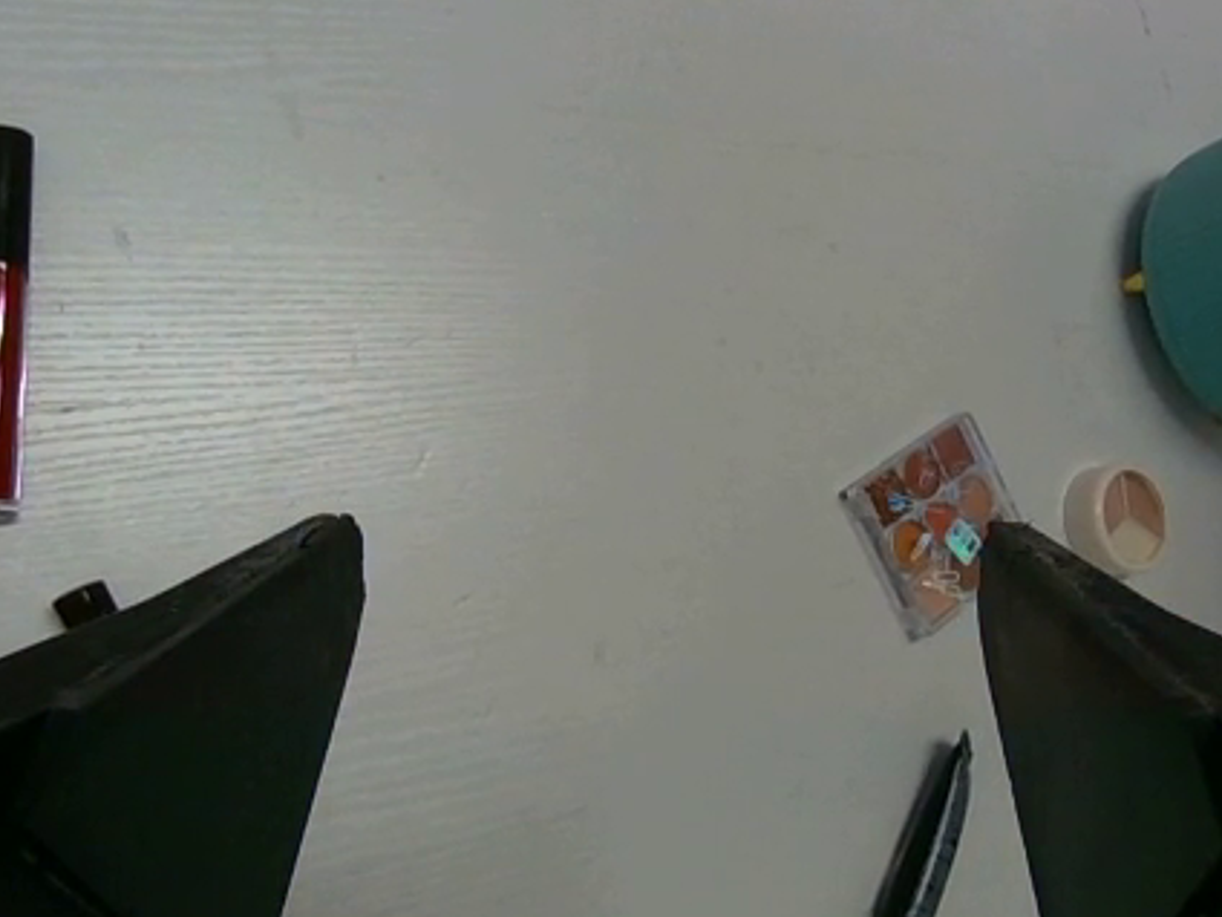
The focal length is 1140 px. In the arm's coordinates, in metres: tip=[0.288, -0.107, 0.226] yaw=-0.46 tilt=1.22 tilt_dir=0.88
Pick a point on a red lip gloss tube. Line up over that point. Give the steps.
Red lip gloss tube: pixel (7, 148)
Going straight down, the gripper lands at: (296, 642)
Gap right in the picture ≈ -0.090 m
Gap up in the picture ≈ 0.125 m
Picture right, in the arm's axes = (cos(yaw), sin(yaw)) = (cos(-0.46), sin(-0.46)) = (0.896, -0.444)
Picture up, in the arm's axes = (-sin(yaw), cos(yaw)) = (0.444, 0.896)
Move = gap right × picture right + gap up × picture up = -0.090 × (0.896, -0.444) + 0.125 × (0.444, 0.896) = (-0.025, 0.152) m
New position = tip + move = (0.288, -0.107) + (-0.025, 0.152) = (0.263, 0.045) m
Length of the move = √((-0.025)² + 0.152²) = 0.154 m
Already lined up (within 0.02 m)? 0.154 ≥ 0.02, so no
